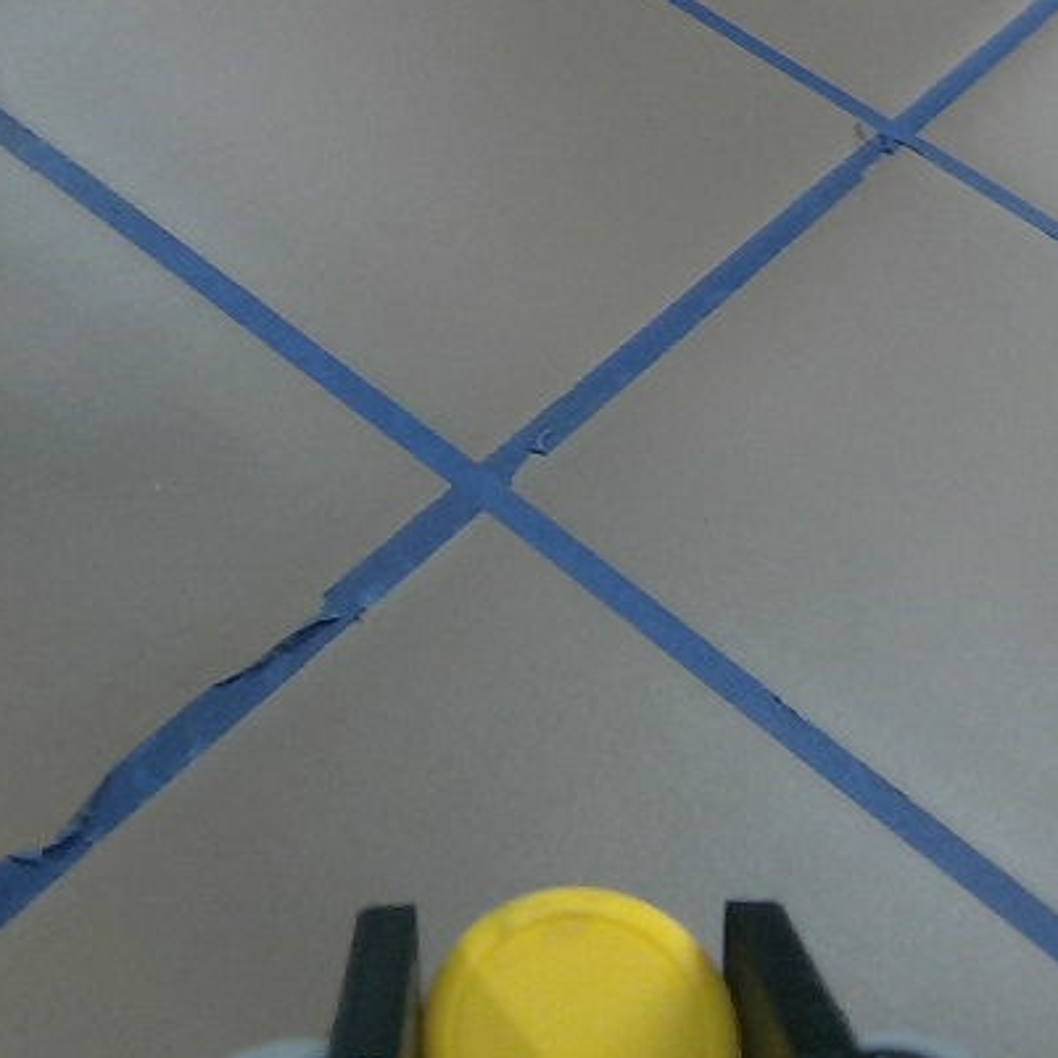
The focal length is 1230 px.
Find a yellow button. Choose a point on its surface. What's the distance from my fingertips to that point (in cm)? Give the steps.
Where the fingertips would meet: pixel (567, 980), depth: about 16.0 cm
Yellow button: pixel (581, 1019), depth: about 12.8 cm
Forward = object depth - fingertip depth = 12.8 - 16.0 = -3.2 cm
Right of the fingertips: about -0.1 cm
Down from the fingertips: about -0.8 cm
Distance = sqrt(forward^2 + right^2 + down^2) = sqrt((-3.2)^2 + (-0.1)^2 + (-0.8)^2) = 3.3 cm
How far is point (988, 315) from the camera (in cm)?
38.3
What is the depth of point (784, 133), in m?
0.419
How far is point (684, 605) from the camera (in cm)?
29.5
